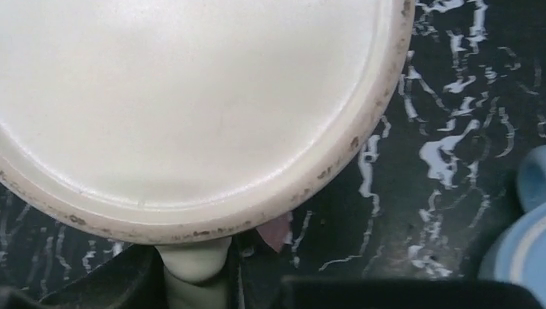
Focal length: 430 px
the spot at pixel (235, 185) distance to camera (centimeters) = 8.9
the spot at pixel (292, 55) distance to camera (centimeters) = 8.8
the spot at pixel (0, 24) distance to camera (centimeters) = 8.6
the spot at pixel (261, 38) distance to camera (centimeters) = 8.8
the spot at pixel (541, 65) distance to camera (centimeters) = 35.7
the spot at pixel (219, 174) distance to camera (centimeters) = 8.9
